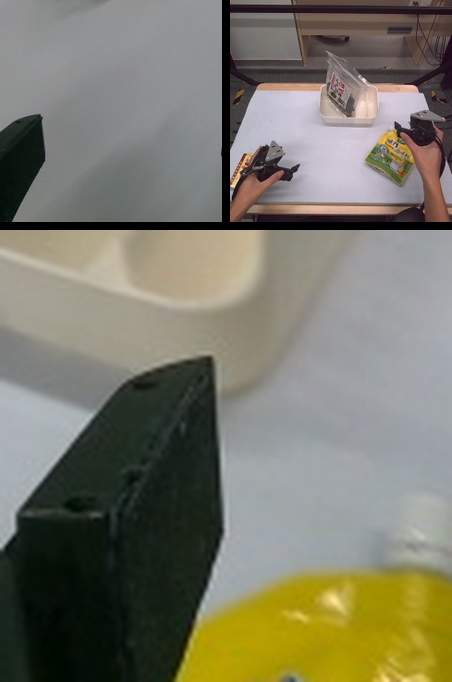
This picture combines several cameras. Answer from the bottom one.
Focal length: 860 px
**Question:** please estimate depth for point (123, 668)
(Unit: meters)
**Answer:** 0.075m

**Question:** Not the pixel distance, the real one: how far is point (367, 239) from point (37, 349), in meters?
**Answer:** 0.123m

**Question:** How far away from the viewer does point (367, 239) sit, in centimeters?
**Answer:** 31.1cm

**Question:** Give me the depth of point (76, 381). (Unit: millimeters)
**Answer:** 284mm

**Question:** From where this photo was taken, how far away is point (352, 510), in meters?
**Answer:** 0.247m

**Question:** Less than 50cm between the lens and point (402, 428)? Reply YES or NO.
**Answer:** YES

